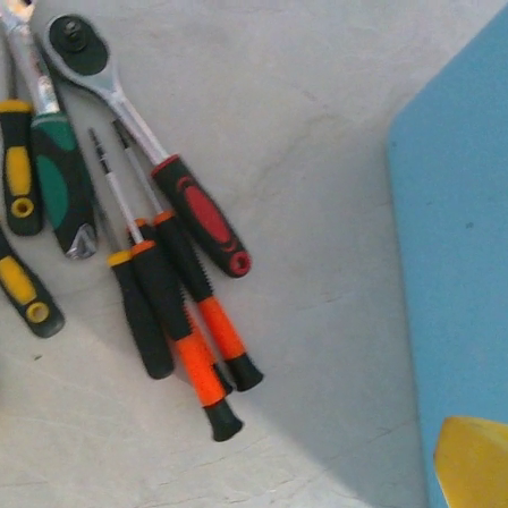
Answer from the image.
Horizontally in the image, the yellow-and-black screwdrivers at pixel [11, 272] is, relative to the ratchet at pixel [150, 142], to the left.
Since the orange-and-black screwdrivers at pixel [186, 341] won't move, the yellow-and-black screwdrivers at pixel [11, 272] must go to the right in the image to meet it.
Sliding the orange-and-black screwdrivers at pixel [186, 341] over to the ratchet at pixel [150, 142] would move it in the image in this vertical direction: up.
In image terms, the vertical direction the ratchet at pixel [150, 142] must move to reach the yellow-and-black screwdrivers at pixel [11, 272] is down.
